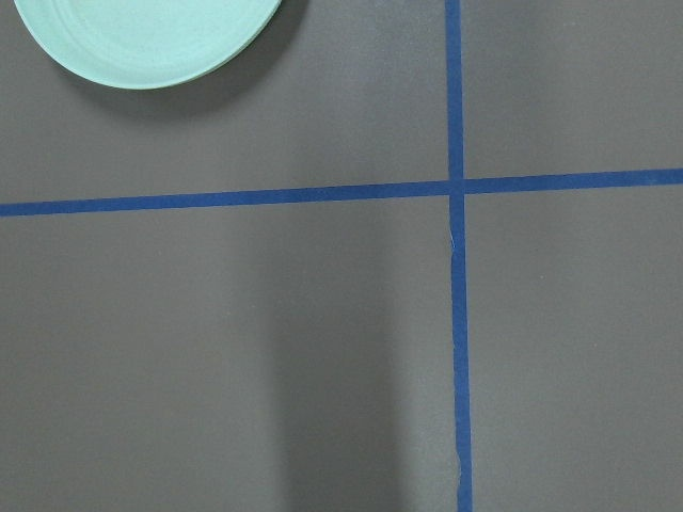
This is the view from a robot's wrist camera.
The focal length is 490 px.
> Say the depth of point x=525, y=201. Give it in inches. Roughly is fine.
Around 13 inches
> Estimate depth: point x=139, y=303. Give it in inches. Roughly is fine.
Around 15 inches
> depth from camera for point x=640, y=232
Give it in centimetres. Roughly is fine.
Around 32 centimetres
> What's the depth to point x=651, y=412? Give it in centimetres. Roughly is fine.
Around 33 centimetres
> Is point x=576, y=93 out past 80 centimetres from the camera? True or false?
False
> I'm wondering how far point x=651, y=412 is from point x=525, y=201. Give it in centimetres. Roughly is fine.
Around 16 centimetres
